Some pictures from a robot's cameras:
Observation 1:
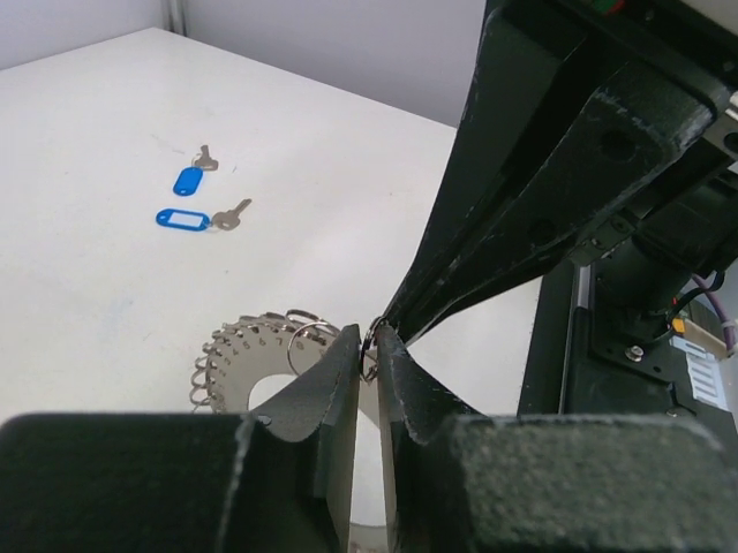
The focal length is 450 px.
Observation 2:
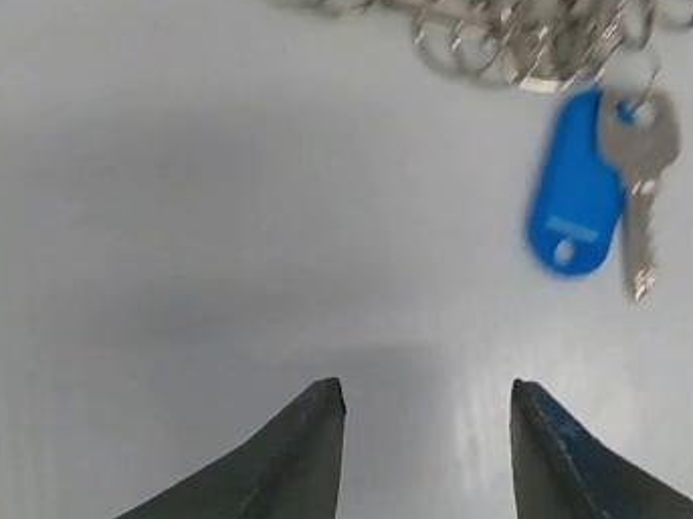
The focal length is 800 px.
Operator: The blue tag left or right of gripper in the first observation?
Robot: left
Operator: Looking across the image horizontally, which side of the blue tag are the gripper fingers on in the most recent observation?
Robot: left
